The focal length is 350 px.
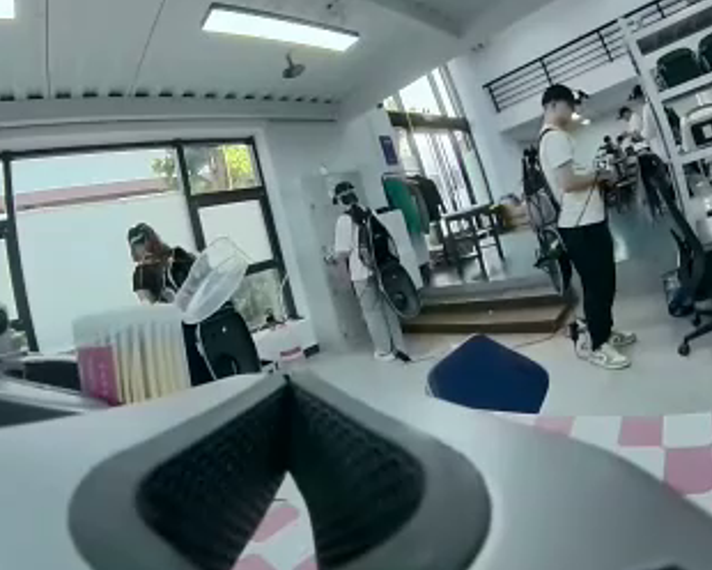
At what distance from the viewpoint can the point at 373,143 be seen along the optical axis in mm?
4718

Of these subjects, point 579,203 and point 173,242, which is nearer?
point 579,203

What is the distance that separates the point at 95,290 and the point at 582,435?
3373 millimetres

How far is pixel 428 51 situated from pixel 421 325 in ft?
9.24

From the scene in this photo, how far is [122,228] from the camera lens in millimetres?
2766

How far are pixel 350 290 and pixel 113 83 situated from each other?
118.74 inches

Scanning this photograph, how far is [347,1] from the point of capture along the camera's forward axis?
6.469 feet

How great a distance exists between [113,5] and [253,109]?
2059 mm

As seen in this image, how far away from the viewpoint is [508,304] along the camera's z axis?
322.8cm

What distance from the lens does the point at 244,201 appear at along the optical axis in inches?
142.98

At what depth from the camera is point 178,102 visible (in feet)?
9.01

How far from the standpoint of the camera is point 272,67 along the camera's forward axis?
2.80 metres

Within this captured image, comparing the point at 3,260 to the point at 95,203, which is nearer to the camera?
the point at 3,260

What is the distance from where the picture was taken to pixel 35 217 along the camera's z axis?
7.222 feet

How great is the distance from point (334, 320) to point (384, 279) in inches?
33.39

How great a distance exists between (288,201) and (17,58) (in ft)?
9.32

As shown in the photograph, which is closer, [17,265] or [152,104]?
[17,265]

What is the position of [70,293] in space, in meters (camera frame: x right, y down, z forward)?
(-2.455, 0.188, 2.439)

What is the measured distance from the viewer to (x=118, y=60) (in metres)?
1.88

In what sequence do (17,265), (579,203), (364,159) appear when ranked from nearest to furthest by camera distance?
(579,203), (17,265), (364,159)

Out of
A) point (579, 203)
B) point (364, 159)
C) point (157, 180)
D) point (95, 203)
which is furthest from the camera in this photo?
point (364, 159)

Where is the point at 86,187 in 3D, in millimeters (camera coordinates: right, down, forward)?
(-2480, -809, 2509)

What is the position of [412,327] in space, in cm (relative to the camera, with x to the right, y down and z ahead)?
(58.7, 44.7, 372.0)
